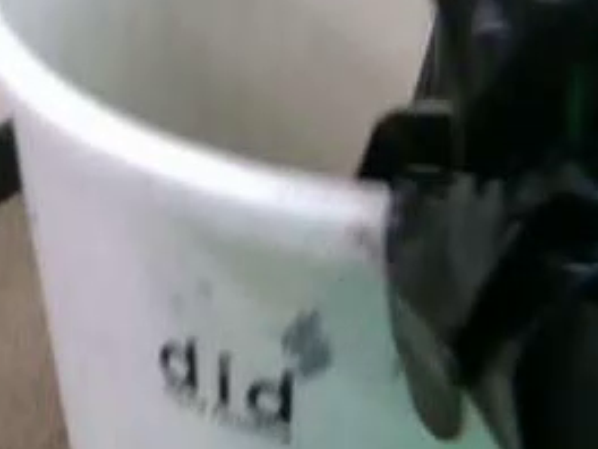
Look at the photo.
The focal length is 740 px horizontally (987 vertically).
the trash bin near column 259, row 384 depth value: 16.6 centimetres
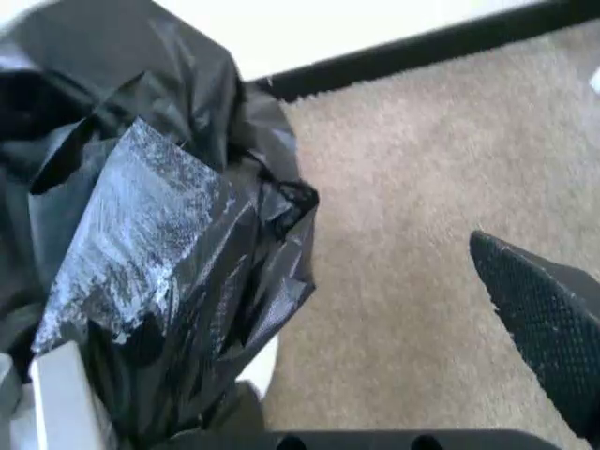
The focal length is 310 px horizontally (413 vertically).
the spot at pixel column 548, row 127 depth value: 47.7 centimetres
